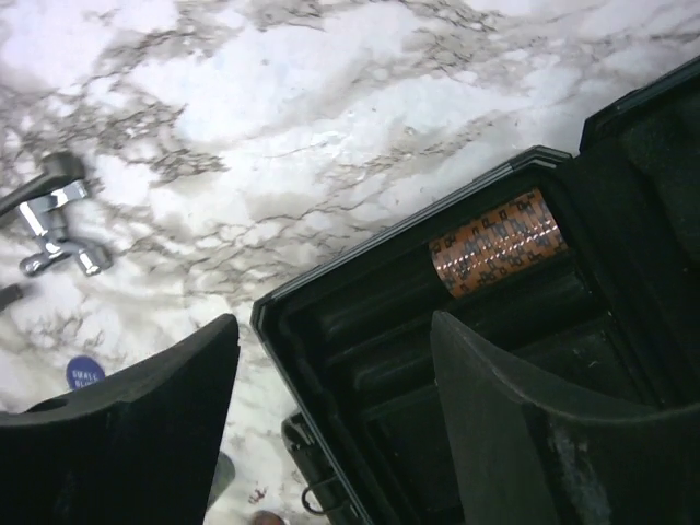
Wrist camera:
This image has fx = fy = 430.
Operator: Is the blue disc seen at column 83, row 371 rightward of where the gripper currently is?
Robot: No.
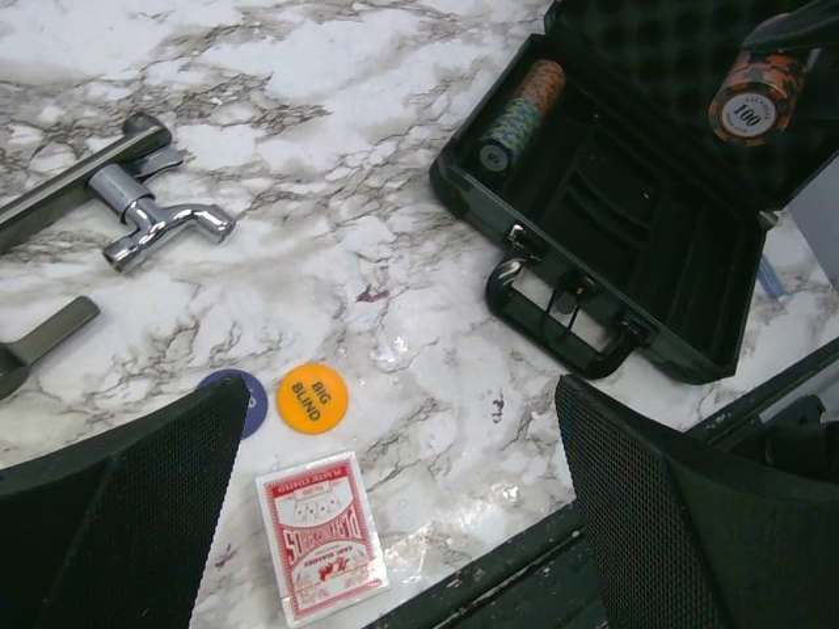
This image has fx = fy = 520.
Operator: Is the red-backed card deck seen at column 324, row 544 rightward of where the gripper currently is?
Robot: No.
